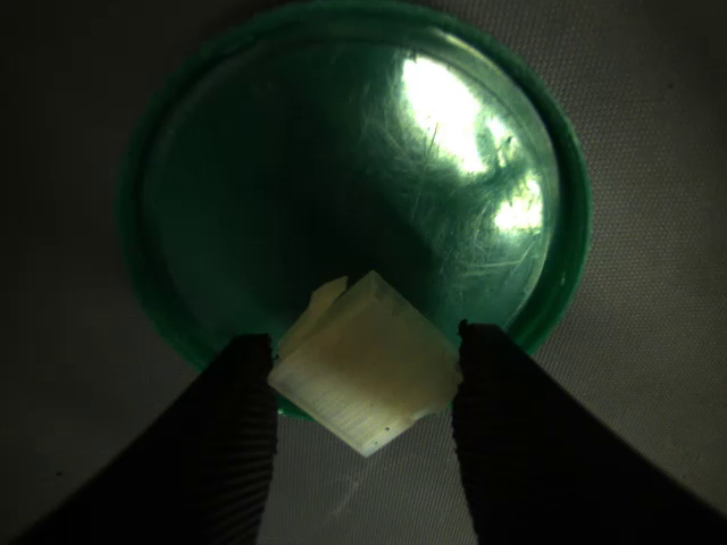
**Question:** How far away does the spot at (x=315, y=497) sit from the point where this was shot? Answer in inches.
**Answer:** About 7.2 in.

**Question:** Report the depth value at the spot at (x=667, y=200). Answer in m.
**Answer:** It's roughly 0.139 m from the lens.

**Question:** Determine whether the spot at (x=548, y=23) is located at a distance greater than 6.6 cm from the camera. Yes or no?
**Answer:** yes

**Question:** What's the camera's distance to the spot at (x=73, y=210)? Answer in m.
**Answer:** It's 0.139 m away.

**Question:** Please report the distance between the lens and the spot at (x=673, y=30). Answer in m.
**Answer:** I'd estimate 0.123 m.

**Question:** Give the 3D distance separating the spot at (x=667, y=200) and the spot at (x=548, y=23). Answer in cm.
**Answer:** Somewhere around 4.4 cm.

